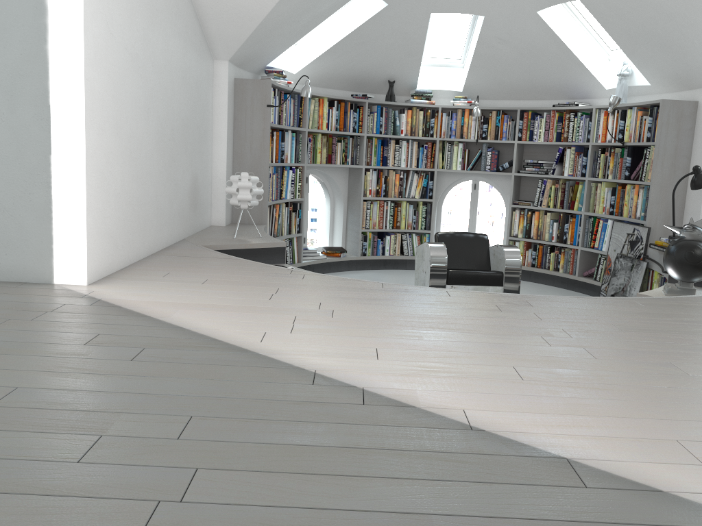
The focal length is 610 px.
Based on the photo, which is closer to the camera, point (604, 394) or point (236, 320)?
point (604, 394)

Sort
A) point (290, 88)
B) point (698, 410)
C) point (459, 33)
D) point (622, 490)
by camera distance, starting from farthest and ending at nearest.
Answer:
point (459, 33), point (290, 88), point (698, 410), point (622, 490)

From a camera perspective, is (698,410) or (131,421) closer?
(131,421)

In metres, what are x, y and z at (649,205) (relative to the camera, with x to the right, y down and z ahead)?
(2.85, -0.38, 5.80)

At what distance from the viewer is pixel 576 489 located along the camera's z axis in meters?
1.33

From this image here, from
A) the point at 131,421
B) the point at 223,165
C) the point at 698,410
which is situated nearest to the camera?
the point at 131,421

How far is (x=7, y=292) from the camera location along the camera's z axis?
278 centimetres

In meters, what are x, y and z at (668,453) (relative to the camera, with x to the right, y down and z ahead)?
(0.80, 0.52, 1.52)

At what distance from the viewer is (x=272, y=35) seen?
5.39 metres

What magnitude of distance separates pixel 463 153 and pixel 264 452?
6.50 metres

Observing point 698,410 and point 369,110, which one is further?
point 369,110

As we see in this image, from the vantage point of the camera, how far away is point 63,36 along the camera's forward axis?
2831mm

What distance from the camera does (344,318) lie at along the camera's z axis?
2625 millimetres

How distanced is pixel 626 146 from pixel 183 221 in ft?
14.6

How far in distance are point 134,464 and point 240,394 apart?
17.6 inches

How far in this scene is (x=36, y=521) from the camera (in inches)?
44.3

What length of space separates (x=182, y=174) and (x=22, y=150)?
5.57 feet

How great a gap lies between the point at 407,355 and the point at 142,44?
2.58 meters

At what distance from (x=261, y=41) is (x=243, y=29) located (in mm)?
461

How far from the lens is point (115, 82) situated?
323 cm

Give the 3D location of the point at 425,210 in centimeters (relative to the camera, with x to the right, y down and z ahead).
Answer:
(93, -43, 761)

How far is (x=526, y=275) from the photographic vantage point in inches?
287

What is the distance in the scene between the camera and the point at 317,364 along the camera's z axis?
80.2 inches
